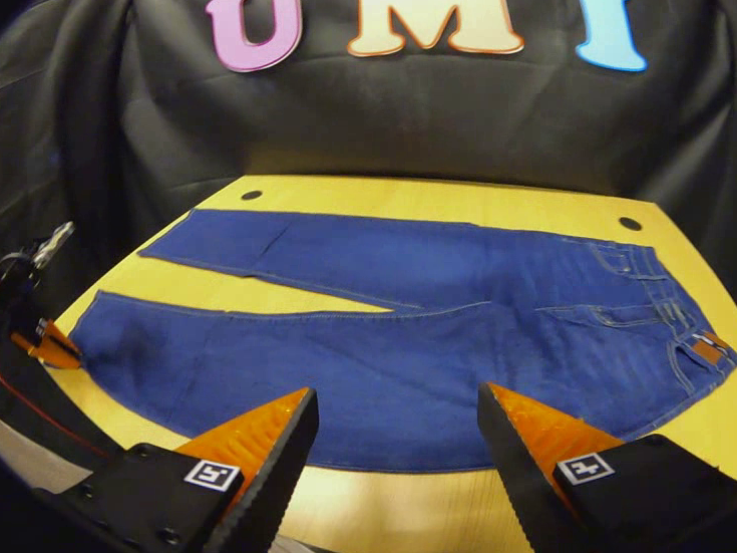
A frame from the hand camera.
(1) Pixel <431, 108> or the jeans located at <405, 335>, which one's closer?
A) the jeans located at <405, 335>
B) pixel <431, 108>
Solution: A
(2) Tell me how far into the scene pixel <219, 200> sits, measured from the camera.
A) 32.4 cm
B) 14.9 cm
C) 70.4 cm
D) 153.0 cm
Solution: C
(3) Distance of pixel <452, 153> from the lens?
A) 64.2 cm
B) 118.0 cm
Solution: A
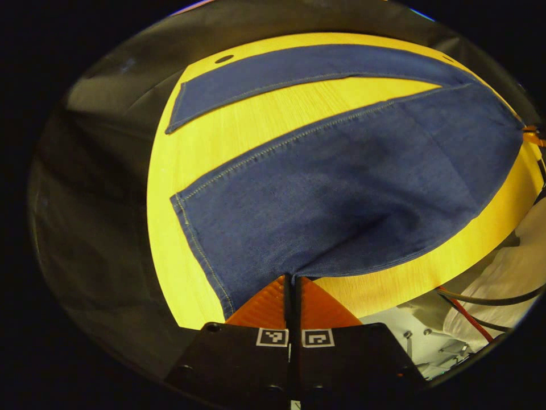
(4) Pixel <401, 110> or the yellow wooden table located at <182, 171>, which one's closer?
A) the yellow wooden table located at <182, 171>
B) pixel <401, 110>
Solution: B
(5) Tell me how far into the scene pixel <210, 320> sits, measured from the camera.
A) 8.6 cm
B) 2.4 cm
C) 4.5 cm
D) 16.4 cm
Solution: D
(6) Distance of pixel <191, 123> from the lens?
A) 23.4 cm
B) 38.2 cm
Solution: A
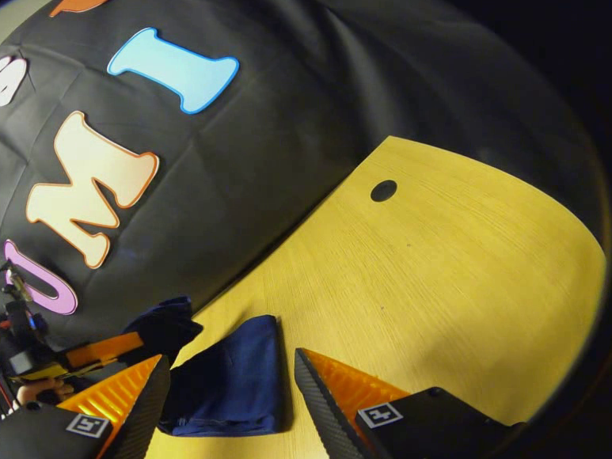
(7) Pixel <227, 321> or pixel <399, 281>, which one's closer?
A) pixel <227, 321>
B) pixel <399, 281>
Solution: B
(8) Tell me how far into the scene pixel <260, 140> sits, measured from the camera.
A) 163.2 cm
B) 88.4 cm
C) 47.9 cm
D) 25.9 cm
Solution: C
(9) Distance of pixel <335, 376> from the lens?
A) 10.8 cm
B) 7.0 cm
Solution: A
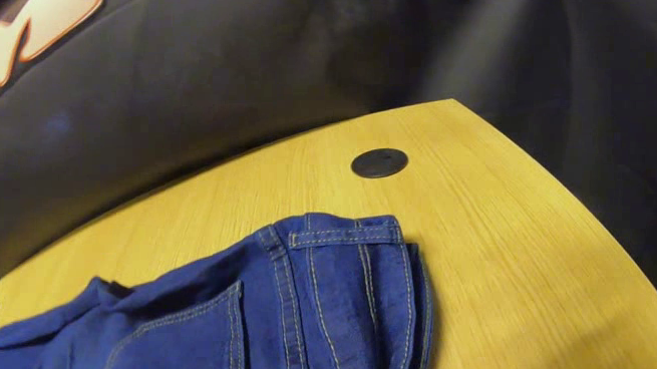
(10) Pixel <347, 99> or the yellow wooden table located at <553, 314>, which one's closer?
A) the yellow wooden table located at <553, 314>
B) pixel <347, 99>
Solution: A
(11) Tell me how far into the scene pixel <372, 142> sits, measured from the camera.
A) 71.1 cm
B) 36.2 cm
Solution: B
(12) Distance of pixel <202, 185> from the lens?
A) 39.6 cm
B) 18.9 cm
C) 9.0 cm
Solution: A
